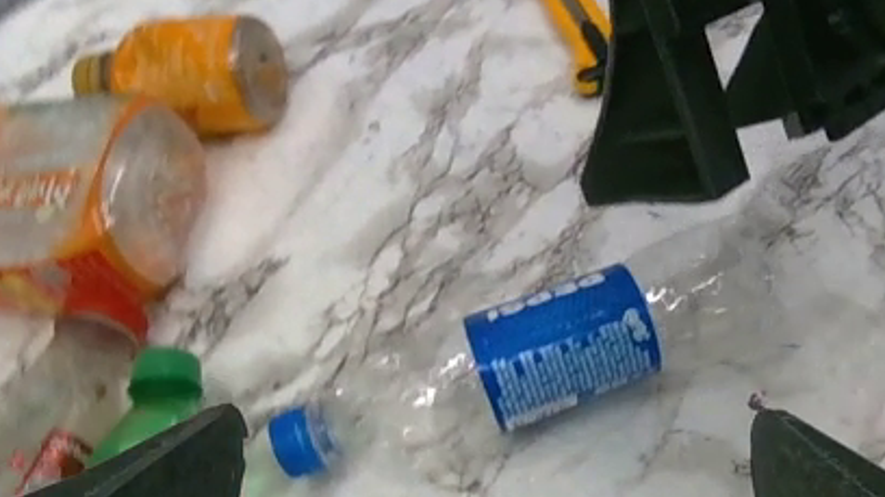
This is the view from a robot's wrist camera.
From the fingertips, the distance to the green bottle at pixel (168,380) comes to 11.0 inches.
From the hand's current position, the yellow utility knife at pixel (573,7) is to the right.
